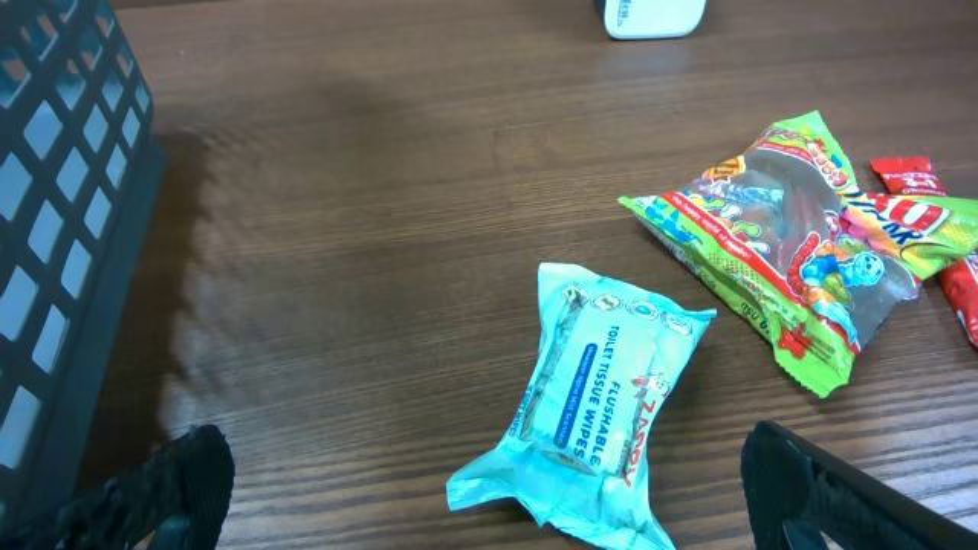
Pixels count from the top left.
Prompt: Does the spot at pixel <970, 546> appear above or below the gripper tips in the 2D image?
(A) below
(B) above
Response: (A)

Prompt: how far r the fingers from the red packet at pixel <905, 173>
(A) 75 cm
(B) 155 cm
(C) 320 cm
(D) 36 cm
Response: (D)

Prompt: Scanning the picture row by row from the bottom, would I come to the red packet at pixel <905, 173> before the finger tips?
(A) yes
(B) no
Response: (B)

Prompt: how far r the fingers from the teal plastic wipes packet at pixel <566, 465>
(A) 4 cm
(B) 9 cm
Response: (B)

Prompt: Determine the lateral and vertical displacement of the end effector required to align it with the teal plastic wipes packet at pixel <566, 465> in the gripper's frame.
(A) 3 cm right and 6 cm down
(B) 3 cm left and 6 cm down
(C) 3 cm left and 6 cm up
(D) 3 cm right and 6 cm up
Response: (A)

